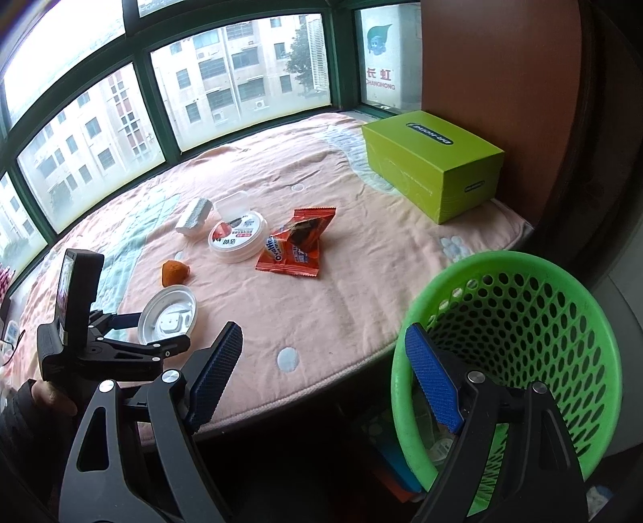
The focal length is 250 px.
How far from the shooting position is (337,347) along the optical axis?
225mm

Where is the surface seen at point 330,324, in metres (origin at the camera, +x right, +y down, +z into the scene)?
(0.007, 0.065, 0.242)

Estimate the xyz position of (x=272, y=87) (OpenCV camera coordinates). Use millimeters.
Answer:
(-170, -575, 668)

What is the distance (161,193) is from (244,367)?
1.749 ft

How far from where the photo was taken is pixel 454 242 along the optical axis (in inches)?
11.65

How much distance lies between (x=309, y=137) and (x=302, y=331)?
539 millimetres

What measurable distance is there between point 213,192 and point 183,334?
0.329m

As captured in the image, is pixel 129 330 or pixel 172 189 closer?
pixel 129 330

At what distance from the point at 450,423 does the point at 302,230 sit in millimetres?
262

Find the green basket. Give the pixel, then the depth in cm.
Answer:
(523, 362), 25.6 cm

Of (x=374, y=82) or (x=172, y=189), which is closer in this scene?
(x=172, y=189)

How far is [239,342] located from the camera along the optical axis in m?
0.112

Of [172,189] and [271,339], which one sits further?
[172,189]

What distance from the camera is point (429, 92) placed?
0.364 m

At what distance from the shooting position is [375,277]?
27.5 centimetres

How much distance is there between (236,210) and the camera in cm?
36.1

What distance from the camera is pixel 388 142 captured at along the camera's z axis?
34.1 centimetres

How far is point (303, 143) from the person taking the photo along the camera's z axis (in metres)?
0.580
